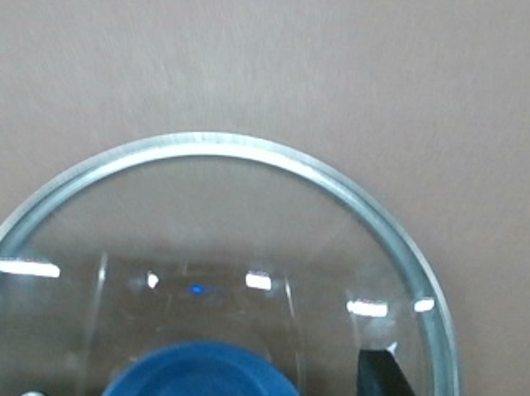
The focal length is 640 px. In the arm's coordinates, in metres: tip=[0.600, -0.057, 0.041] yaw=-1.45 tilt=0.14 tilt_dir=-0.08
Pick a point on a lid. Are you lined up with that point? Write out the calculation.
Lid: pixel (170, 240)
Going straight down, the gripper lands at: (172, 353)
Error right in the picture ≈ -0.002 m
Error up in the picture ≈ 0.023 m
Picture right, in the arm's axes = (cos(yaw), sin(yaw)) = (cos(-1.45), sin(-1.45)) = (0.121, -0.993)
Picture up, in the arm's axes = (-sin(yaw), cos(yaw)) = (0.993, 0.121)
Move = error right × picture right + error up × picture up = -0.002 × (0.121, -0.993) + 0.023 × (0.993, 0.121) = (0.023, 0.005) m
Target = tip + move = (0.600, -0.057) + (0.023, 0.005) = (0.623, -0.052) m
Distance to move = √(0.023² + 0.005²) = 0.024 m
Lined up (within 0.02 m)? 0.024 ≥ 0.02, so no
